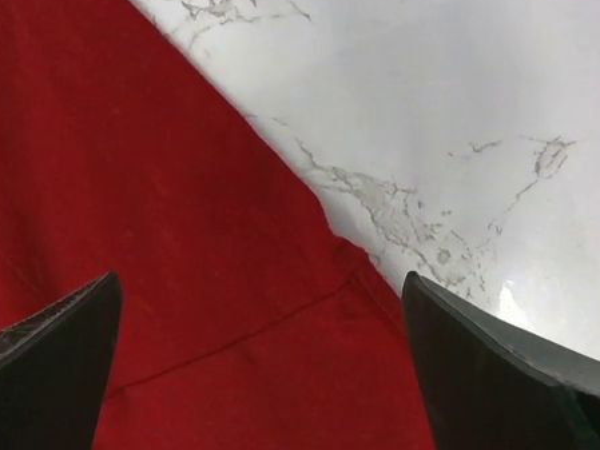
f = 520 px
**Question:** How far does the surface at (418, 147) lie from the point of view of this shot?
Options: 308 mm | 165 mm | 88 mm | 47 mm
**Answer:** 165 mm

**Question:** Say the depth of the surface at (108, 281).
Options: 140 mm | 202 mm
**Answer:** 140 mm

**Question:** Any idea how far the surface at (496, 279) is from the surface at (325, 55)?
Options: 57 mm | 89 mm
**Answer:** 89 mm

